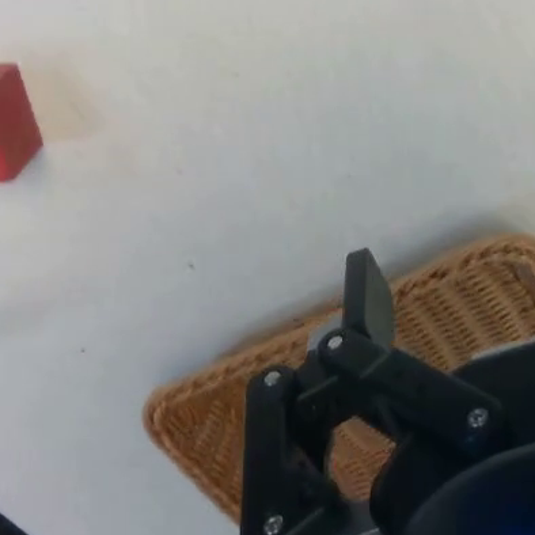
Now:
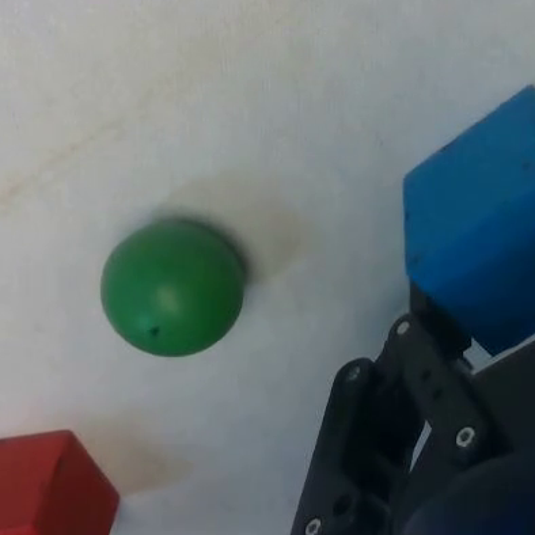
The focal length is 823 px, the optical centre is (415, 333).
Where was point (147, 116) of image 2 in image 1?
out of view
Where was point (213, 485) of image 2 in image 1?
[119, 142]
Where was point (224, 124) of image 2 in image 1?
out of view
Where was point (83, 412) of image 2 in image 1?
[30, 47]
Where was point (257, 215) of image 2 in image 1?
out of view
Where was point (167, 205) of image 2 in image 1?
out of view
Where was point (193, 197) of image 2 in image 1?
out of view
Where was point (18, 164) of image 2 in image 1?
out of view
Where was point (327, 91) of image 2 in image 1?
out of view
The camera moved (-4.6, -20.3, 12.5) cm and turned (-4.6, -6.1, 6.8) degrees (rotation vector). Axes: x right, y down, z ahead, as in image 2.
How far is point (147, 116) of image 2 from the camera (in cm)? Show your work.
In image 1: out of view, so can't triangulate
Depth by eye ≈ 24.9 cm
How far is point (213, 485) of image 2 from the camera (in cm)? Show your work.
In image 1: (119, 142)
Lens distortion: small
Corrected for the turn = (119, 142) rotated by (4.6, 6.1, -6.8) degrees = (186, 110)
Disparity in y = 110 − 485 = -375 px
Pixels from centre = 110 − 333 = -223 px
Depth = (focal length × move down − pixels from centre × move ahead) ÷ disparity = (823 × (-20.3) − (-223) × 12.5) ÷ (-375) = (-16706.9 − (-2787.5)) ÷ (-375) = -13919.4 ÷ (-375) = 37.1 cm
